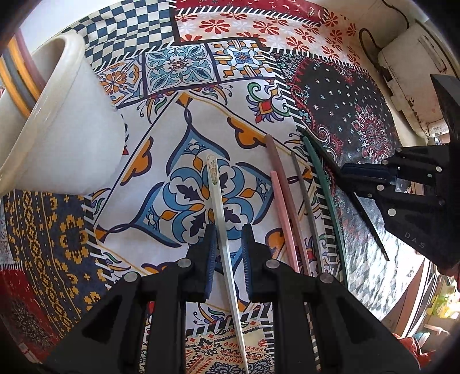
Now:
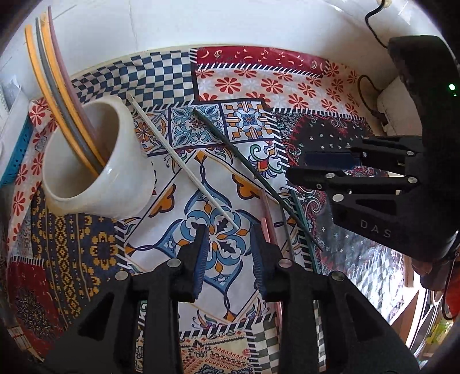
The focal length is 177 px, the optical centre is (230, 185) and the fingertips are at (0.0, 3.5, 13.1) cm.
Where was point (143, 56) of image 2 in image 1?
[114, 6]
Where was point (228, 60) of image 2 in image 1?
[213, 3]
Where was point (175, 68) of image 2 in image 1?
[151, 15]
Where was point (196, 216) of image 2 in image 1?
[183, 176]
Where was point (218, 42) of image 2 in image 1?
out of view
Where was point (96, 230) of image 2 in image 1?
[63, 215]
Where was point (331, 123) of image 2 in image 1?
[336, 70]
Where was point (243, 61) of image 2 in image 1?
[230, 4]
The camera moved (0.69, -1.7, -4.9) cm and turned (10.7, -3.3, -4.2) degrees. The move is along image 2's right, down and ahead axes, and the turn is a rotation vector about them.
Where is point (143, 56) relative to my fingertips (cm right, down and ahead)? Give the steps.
Match in image 1: (114, 6)
Lens distortion: too large to triangulate
Depth by eye ~ 18.3 cm
Right of the camera ~ -12.6 cm
Down from the camera ~ -18.7 cm
From the fingertips = (right, down, depth) - fingertips = (-12.6, -18.7, 18.3) - (0.0, 3.5, 13.1) = (-12.6, -22.2, 5.2) cm
Between the fingers? no
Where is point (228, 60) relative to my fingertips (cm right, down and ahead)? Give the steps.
Match in image 1: (213, 3)
Lens distortion: too large to triangulate
Depth by eye ~ 23.7 cm
Right of the camera ~ -0.3 cm
Down from the camera ~ -20.3 cm
From the fingertips = (right, down, depth) - fingertips = (-0.3, -20.3, 23.7) - (0.0, 3.5, 13.1) = (-0.3, -23.8, 10.6) cm
Between the fingers? no
